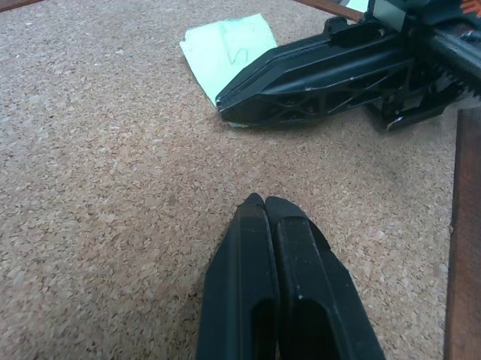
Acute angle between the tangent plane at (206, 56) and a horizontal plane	24°
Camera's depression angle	50°
